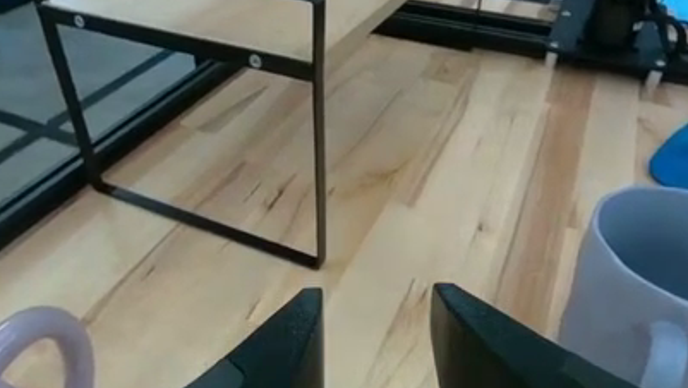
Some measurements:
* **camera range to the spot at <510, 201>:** 44.4 cm
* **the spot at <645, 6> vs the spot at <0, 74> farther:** the spot at <0, 74>
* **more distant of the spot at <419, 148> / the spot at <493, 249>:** the spot at <419, 148>
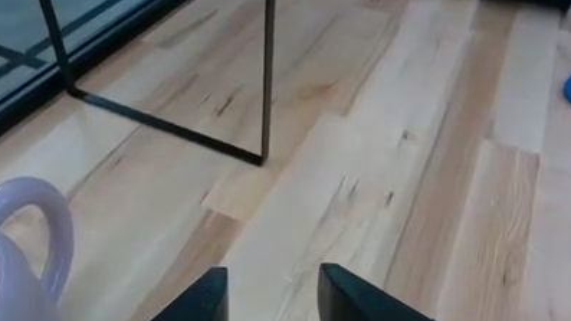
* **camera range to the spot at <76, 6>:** 241.0 cm
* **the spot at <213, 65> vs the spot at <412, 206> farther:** the spot at <213, 65>
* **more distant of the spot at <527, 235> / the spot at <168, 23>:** the spot at <168, 23>
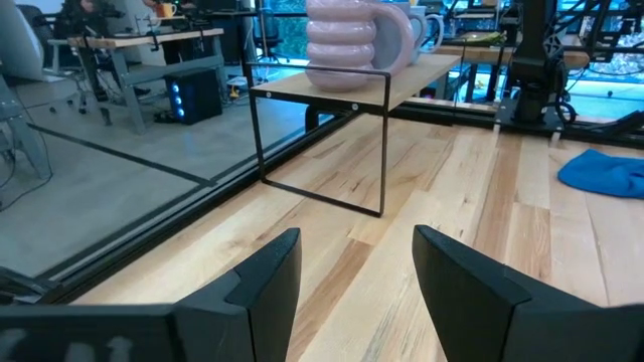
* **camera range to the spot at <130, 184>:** 231.3 cm
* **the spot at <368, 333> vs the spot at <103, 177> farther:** the spot at <103, 177>
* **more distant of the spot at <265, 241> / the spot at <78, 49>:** the spot at <78, 49>
